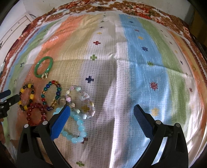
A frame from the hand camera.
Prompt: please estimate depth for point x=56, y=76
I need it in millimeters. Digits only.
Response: 168

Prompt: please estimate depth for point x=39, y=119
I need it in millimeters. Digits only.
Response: 127

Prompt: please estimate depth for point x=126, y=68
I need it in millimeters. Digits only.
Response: 168

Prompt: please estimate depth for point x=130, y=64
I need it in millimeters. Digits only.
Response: 172

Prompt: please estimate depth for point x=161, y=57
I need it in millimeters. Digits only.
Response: 188

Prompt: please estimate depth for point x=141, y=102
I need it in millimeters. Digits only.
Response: 141

